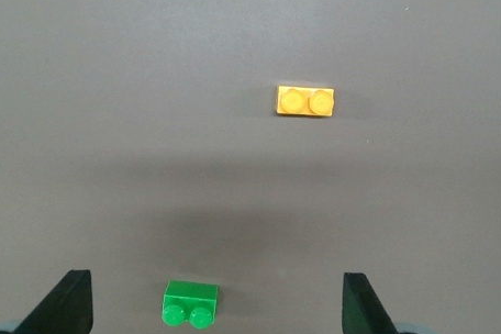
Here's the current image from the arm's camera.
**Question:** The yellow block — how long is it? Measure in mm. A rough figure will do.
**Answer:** 62 millimetres

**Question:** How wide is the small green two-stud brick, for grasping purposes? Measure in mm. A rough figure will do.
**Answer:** 61 millimetres

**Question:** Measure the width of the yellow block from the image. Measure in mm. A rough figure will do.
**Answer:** 31 millimetres

